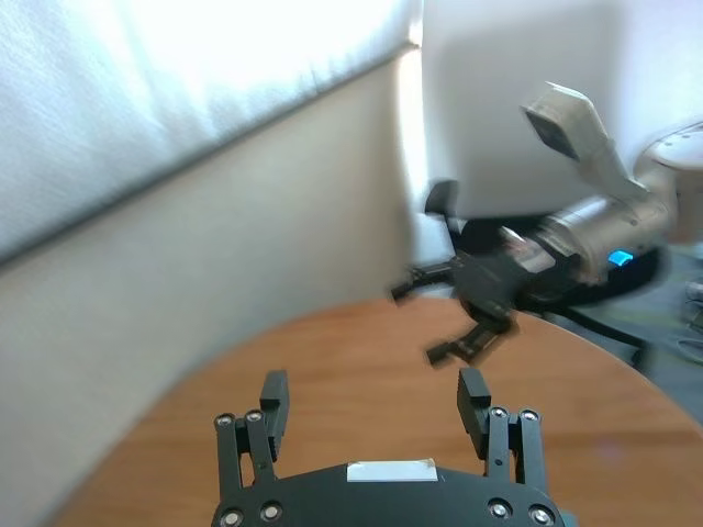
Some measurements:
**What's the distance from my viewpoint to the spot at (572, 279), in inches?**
13.7

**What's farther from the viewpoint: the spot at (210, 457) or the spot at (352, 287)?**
spot at (352, 287)

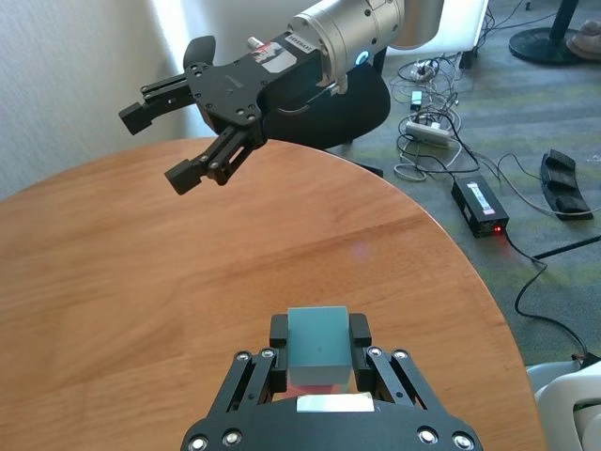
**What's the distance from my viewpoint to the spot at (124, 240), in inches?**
14.6

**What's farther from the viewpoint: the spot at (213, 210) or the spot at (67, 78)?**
spot at (67, 78)

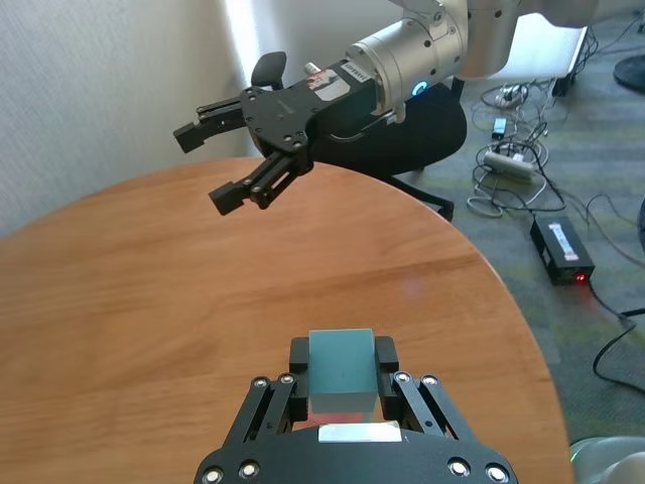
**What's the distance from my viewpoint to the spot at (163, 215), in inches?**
17.8

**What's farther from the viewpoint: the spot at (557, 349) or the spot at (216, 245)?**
spot at (557, 349)

